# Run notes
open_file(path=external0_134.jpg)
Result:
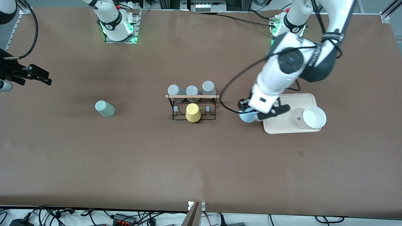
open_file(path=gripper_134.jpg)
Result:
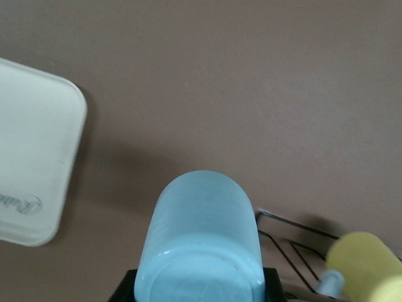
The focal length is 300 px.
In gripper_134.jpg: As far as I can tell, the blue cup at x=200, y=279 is 4.7 inches from the camera.
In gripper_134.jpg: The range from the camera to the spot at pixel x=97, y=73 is 15.3 inches.
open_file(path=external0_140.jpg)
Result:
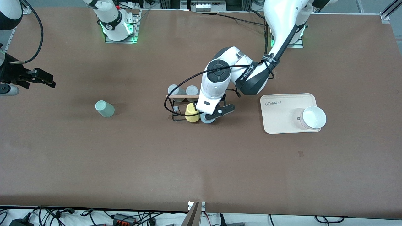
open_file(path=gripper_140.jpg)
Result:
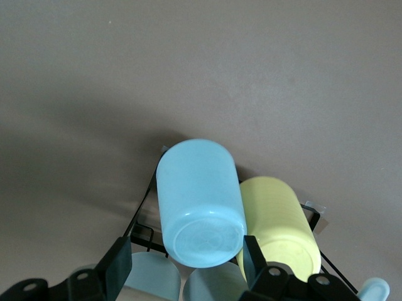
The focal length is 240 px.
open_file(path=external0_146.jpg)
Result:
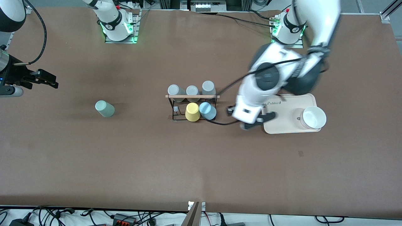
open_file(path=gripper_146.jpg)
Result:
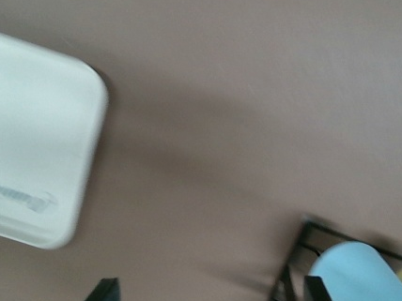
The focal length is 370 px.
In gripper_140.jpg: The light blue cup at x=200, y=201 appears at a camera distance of 6.7 inches.
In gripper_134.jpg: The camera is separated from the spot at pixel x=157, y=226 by 5.8 inches.
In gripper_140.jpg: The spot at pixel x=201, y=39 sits 11.3 inches from the camera.
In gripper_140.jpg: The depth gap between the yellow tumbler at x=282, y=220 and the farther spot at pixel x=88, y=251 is 6.4 inches.
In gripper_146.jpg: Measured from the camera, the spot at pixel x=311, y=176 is 15.7 inches away.
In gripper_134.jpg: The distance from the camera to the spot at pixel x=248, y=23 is 15.1 inches.
